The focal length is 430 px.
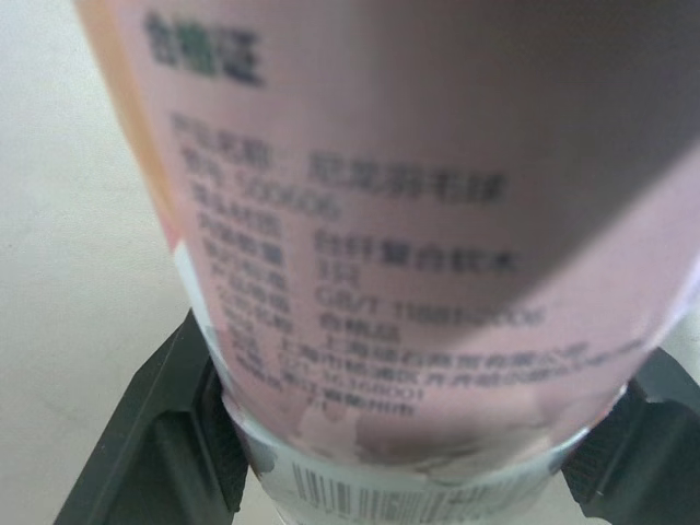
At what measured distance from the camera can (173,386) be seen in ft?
0.20

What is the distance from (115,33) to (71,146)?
10.3 cm

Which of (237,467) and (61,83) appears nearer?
(237,467)

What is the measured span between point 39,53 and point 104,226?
0.06 m

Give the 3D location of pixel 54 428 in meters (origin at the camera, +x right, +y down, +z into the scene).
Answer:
(-0.074, 0.041, 0.105)

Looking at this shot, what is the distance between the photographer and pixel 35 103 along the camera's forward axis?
0.404ft

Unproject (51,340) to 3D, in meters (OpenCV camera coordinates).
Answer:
(-0.078, 0.020, 0.111)

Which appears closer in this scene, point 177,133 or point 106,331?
point 177,133

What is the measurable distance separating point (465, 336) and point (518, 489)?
0.03 meters

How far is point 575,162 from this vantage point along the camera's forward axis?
36mm

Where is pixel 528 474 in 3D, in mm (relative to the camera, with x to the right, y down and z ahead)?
(25, 30, 60)

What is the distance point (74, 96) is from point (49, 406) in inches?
3.42

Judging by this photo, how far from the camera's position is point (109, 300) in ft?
0.38

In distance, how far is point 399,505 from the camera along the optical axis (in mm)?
59

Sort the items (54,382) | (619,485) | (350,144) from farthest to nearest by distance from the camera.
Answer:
1. (54,382)
2. (619,485)
3. (350,144)

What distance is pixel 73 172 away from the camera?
0.397 feet

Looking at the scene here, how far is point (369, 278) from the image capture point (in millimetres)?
44

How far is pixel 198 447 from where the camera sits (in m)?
0.06

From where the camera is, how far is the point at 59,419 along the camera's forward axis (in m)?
0.11

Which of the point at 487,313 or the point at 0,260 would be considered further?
the point at 0,260

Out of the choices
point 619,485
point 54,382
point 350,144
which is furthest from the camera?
point 54,382

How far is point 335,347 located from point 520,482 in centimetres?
3.5
